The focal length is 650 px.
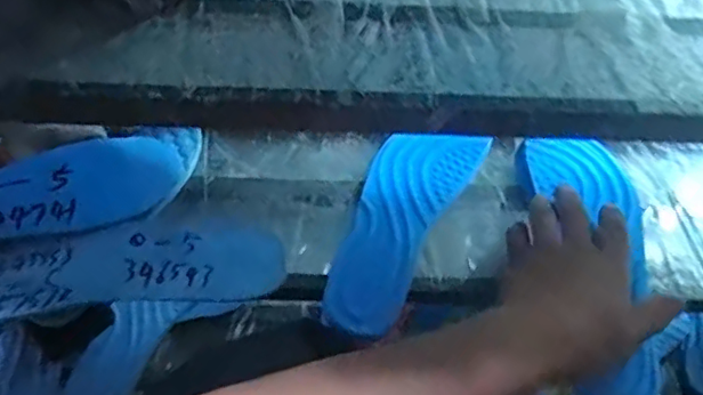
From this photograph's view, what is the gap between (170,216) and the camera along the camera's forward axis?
0.54m

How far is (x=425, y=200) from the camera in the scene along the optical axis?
0.55 m

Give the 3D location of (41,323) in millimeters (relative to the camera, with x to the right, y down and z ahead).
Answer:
(-219, 89, 461)

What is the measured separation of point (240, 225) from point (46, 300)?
154 mm

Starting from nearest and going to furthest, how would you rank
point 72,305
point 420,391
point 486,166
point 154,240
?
point 420,391 < point 72,305 < point 154,240 < point 486,166

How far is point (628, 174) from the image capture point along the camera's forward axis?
0.57 metres

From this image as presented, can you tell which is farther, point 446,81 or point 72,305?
point 72,305

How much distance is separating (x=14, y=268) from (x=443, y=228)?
1.092 feet

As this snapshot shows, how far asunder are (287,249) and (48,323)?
0.18m

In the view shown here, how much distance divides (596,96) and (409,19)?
124mm

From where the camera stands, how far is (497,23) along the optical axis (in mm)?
410

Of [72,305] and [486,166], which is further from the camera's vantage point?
[486,166]

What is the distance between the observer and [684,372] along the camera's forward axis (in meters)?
0.67

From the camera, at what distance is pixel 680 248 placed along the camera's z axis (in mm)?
534

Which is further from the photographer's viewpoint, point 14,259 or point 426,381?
point 14,259

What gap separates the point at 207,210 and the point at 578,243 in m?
0.29

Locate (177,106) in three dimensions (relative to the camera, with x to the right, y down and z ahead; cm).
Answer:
(-9.4, -4.9, 35.2)

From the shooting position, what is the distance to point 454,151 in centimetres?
58.9

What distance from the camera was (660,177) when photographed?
578 mm

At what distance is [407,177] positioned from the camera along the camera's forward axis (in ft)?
1.85

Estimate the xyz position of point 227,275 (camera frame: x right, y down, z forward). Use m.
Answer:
(-0.095, 0.060, 0.502)

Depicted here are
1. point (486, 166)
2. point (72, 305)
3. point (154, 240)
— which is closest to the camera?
point (72, 305)

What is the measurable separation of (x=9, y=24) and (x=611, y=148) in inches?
19.29
